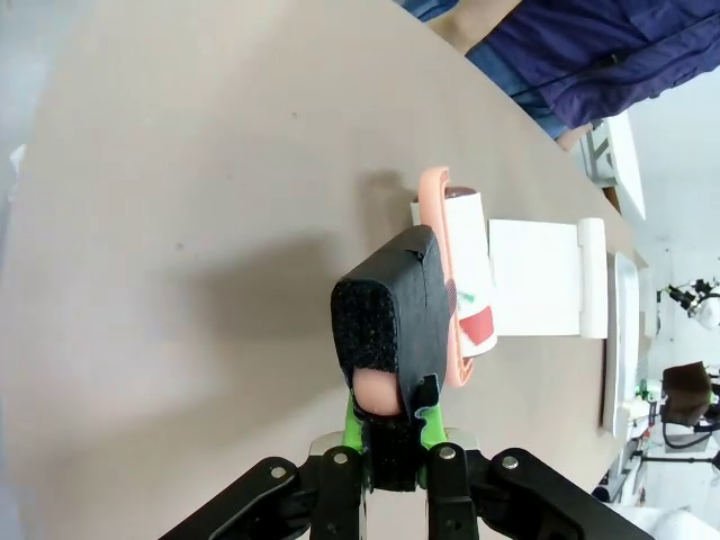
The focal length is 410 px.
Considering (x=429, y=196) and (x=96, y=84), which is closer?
(x=96, y=84)

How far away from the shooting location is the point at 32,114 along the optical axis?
11.7cm

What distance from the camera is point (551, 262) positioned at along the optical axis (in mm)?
332

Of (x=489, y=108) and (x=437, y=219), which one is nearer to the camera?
(x=437, y=219)

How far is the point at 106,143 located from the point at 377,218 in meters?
0.16

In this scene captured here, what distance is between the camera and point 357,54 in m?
0.25

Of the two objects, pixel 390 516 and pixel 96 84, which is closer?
pixel 96 84

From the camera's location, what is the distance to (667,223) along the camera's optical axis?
273.2 cm

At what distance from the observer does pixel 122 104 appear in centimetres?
14.5

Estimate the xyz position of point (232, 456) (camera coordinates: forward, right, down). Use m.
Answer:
(0.171, -0.059, 0.084)

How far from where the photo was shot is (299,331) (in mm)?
204

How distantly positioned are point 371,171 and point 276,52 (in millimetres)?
93

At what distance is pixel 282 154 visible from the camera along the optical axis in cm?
20.3

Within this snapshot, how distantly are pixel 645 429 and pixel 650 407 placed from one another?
11.7cm

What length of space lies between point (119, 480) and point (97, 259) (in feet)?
0.30

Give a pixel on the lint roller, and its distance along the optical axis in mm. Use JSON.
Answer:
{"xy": [467, 271], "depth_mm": 231}

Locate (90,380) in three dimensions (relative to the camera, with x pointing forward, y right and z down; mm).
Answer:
(132, -106, 41)

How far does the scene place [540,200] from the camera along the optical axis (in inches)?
17.38
